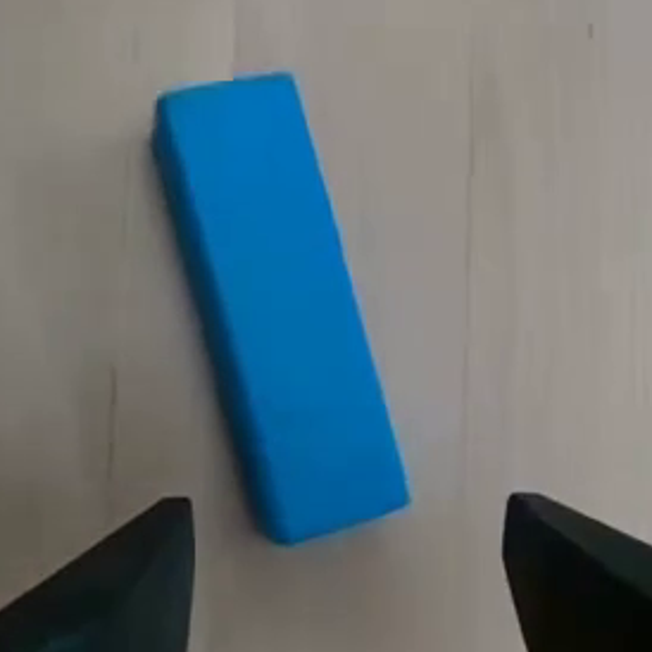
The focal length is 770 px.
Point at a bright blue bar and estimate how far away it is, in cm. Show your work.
Pixel: (281, 339)
Opposite edges: (213, 81), (338, 528)
Size in the image = sqrt((338 - 213)^2 + (528 - 81)^2) = 464 px
Actual size: about 7.5 cm
Depth = focal length * actual size / size in the image = 770 * 7.5 / 464 = 12.4 cm
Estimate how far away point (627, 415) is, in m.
0.153
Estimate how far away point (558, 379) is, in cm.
15.0
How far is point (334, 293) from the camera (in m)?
0.126
